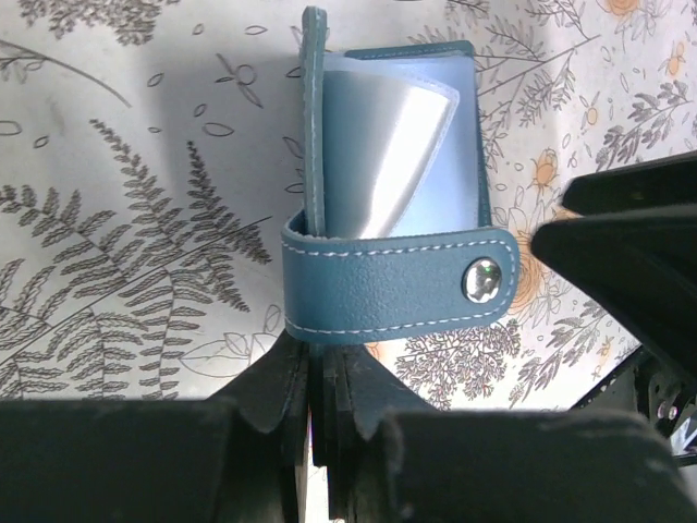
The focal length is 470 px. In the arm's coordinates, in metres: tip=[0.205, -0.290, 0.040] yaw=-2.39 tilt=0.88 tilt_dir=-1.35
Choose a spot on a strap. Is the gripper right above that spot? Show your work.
Strap: pixel (371, 289)
Where the gripper would land: (278, 305)
Offset right in the picture: about -0.021 m (measured in the arm's xy plane; from this camera angle, the point appears right of the landing spot)
Offset up in the picture: about 0.023 m
Picture right, in the arm's axes = (cos(yaw), sin(yaw)) = (cos(-2.39), sin(-2.39)) = (-0.731, -0.683)
Picture up, in the arm's axes = (-sin(yaw), cos(yaw)) = (0.683, -0.731)
Move = offset right * picture right + offset up * picture up = -0.021 * (-0.731, -0.683) + 0.023 * (0.683, -0.731) = (0.031, -0.002) m
Target = tip + move = (0.205, -0.290) + (0.031, -0.002) = (0.236, -0.292) m
Distance to move = sqrt(0.031^2 + (-0.002)^2) = 0.031 m
Lined up (within 0.02 m)? 0.031 >= 0.02, so no
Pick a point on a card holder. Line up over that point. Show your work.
Card holder: pixel (401, 264)
Where the gripper would land: (278, 305)
Offset right in the picture: about -0.015 m (measured in the arm's xy plane; from this camera angle, the point appears right of the landing spot)
Offset up in the picture: about 0.028 m
Picture right, in the arm's axes = (cos(yaw), sin(yaw)) = (cos(-2.39), sin(-2.39)) = (-0.731, -0.683)
Picture up, in the arm's axes = (-sin(yaw), cos(yaw)) = (0.683, -0.731)
Move = offset right * picture right + offset up * picture up = -0.015 * (-0.731, -0.683) + 0.028 * (0.683, -0.731) = (0.030, -0.010) m
Target = tip + move = (0.205, -0.290) + (0.030, -0.010) = (0.235, -0.300) m
Distance to move = sqrt(0.030^2 + (-0.010)^2) = 0.032 m
Lined up before the move (within 0.02 m)? 0.032 >= 0.02, so no
